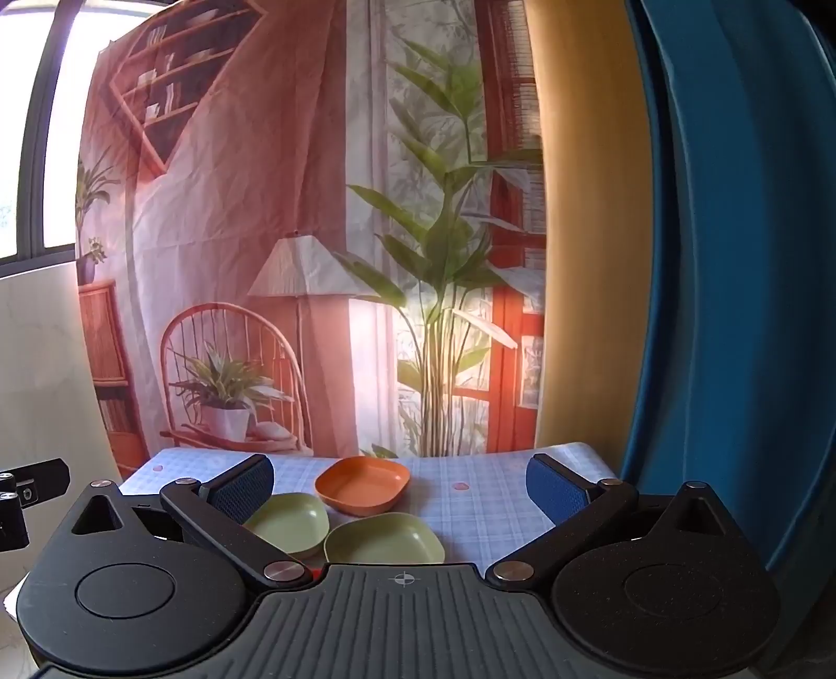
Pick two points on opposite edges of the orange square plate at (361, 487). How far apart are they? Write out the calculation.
Physical span ≈ 14.8 cm
Edge pixels: (316, 479), (402, 492)
Apparent span = √((402 − 316)² + (492 − 479)²) = 87 px
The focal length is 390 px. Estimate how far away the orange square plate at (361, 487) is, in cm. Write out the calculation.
Depth = focal length × physical span / apparent span = 390 × 14.8 / 87 = 66.3 cm
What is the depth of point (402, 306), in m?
0.758
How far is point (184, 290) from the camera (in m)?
0.800
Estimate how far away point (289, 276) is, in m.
0.763
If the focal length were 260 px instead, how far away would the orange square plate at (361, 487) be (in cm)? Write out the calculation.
Depth = focal length × physical span / apparent span = 260 × 14.8 / 87 = 44.2 cm
